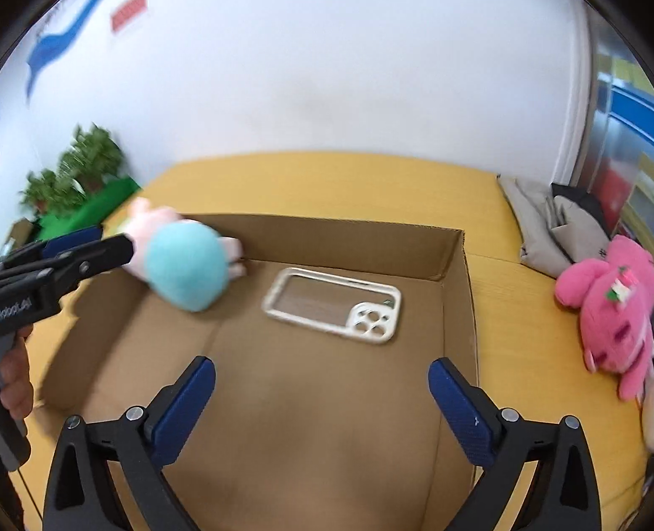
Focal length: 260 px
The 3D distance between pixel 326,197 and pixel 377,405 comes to 0.39 metres.
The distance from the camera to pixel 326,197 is 0.50 metres.
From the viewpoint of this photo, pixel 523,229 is 0.36 metres away.
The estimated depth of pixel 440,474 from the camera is 0.15 metres.
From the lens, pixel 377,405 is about 0.22 metres away.
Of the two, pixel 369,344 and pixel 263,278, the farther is pixel 263,278.
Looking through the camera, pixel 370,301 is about 0.30 metres away.
